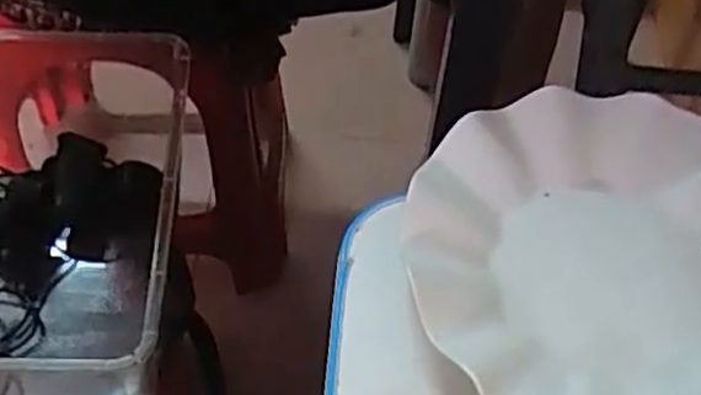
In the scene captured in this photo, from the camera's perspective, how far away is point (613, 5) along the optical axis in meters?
0.550

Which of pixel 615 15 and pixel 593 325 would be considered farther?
pixel 615 15

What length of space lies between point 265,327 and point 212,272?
0.349 feet

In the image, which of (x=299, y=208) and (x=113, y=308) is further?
(x=299, y=208)

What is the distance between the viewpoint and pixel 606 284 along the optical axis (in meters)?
0.386

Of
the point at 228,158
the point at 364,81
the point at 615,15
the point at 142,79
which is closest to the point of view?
the point at 615,15

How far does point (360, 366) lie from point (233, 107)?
2.079ft

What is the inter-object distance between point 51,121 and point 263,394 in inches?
22.02

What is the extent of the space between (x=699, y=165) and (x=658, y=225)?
0.129 feet

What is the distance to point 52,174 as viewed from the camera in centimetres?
74.4

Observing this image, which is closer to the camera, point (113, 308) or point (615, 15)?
point (615, 15)

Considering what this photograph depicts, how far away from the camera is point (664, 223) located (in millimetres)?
404

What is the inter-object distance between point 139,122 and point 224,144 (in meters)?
0.362

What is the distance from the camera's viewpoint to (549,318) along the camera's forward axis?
1.215 ft

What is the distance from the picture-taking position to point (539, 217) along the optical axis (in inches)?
15.99

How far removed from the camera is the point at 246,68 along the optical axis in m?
0.889

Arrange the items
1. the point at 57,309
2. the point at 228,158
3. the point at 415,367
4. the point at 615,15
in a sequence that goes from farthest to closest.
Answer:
the point at 228,158 → the point at 57,309 → the point at 615,15 → the point at 415,367

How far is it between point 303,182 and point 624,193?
886 mm

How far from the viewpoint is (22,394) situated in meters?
0.607

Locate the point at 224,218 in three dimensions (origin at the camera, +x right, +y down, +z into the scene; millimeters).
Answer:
(-165, 28, 1153)

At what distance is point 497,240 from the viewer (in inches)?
15.39

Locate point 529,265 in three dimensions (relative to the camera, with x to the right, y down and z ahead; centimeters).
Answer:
(8.0, 3.0, 38.7)

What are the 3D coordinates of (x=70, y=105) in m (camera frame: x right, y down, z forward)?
(-0.416, -0.137, 1.327)
